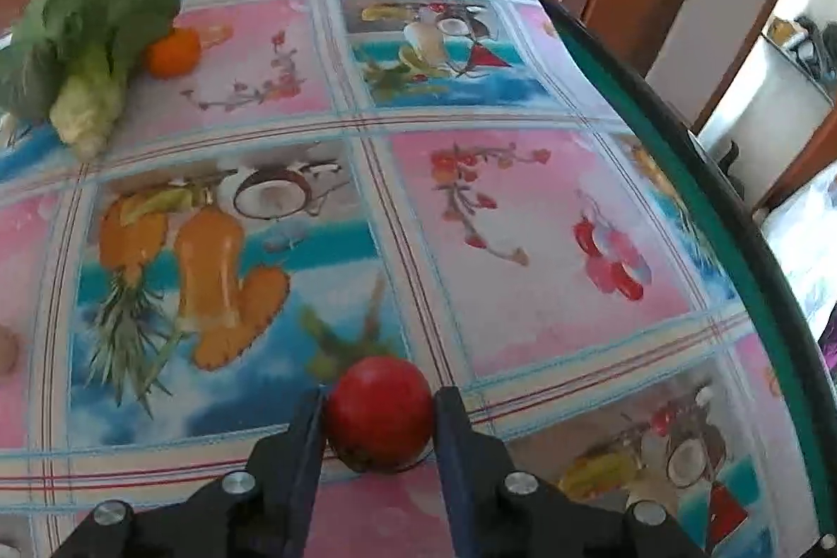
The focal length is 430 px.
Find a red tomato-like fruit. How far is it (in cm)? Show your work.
Location: (381, 406)
Edge pixels: (379, 356), (379, 469)
Span in pixels = 469 - 356 = 113 px
Real span ~ 3.1 cm
Distance from the camera = focal length * real span / span in pixels = 430 * 3.1 / 113 = 11.8 cm
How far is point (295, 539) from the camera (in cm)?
7.0
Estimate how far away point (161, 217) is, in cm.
16.4
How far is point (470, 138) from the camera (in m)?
0.208
